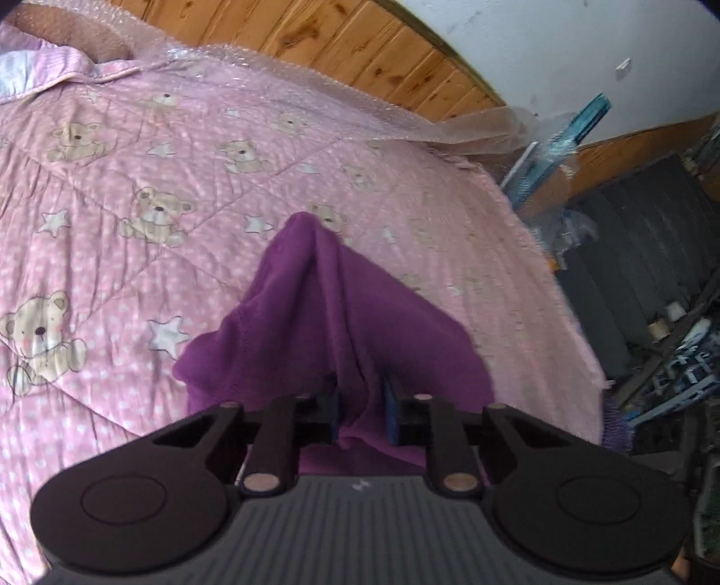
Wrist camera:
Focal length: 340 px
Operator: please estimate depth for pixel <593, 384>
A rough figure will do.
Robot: Around 68 cm.
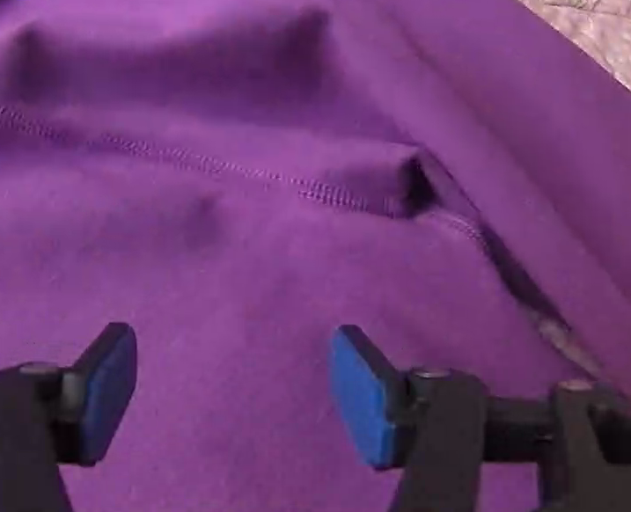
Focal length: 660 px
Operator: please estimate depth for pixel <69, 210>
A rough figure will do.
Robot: Around 20 cm.
